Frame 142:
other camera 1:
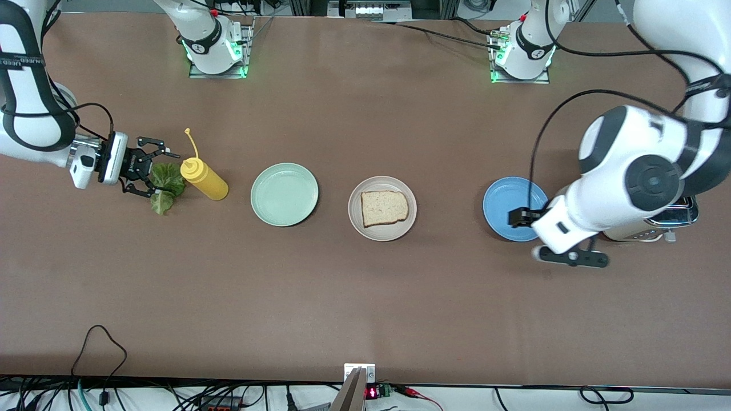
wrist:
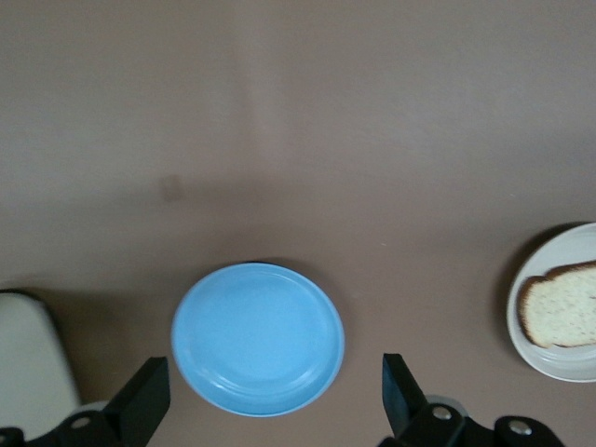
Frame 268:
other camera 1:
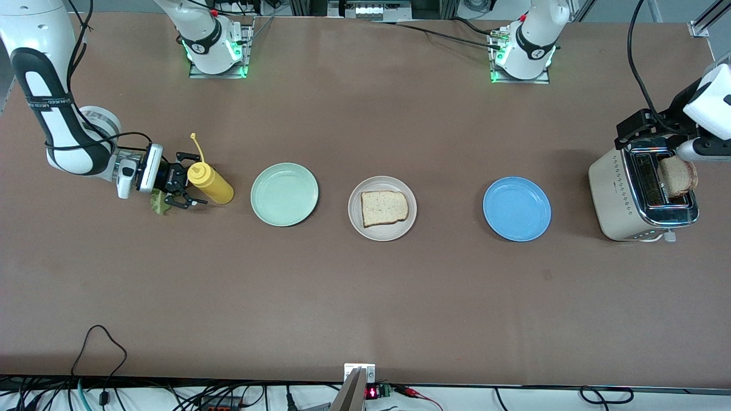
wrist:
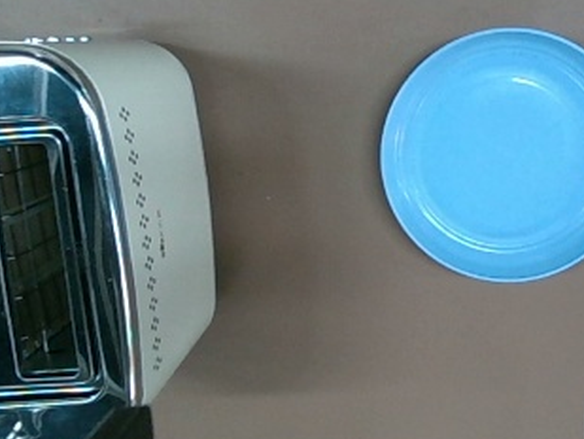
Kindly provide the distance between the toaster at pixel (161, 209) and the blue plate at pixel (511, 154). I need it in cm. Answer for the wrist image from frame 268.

~26 cm

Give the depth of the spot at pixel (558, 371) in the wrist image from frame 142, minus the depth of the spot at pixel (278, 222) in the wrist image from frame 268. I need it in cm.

-18 cm

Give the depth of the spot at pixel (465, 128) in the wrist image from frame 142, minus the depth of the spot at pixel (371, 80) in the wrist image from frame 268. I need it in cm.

-18 cm

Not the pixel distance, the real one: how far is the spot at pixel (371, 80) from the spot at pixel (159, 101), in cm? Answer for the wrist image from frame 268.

~16 cm

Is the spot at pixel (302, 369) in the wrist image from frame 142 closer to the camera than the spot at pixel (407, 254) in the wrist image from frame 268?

yes

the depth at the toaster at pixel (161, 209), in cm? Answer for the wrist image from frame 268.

~50 cm

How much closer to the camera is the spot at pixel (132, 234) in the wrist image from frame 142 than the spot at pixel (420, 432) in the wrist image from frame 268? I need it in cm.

22 cm

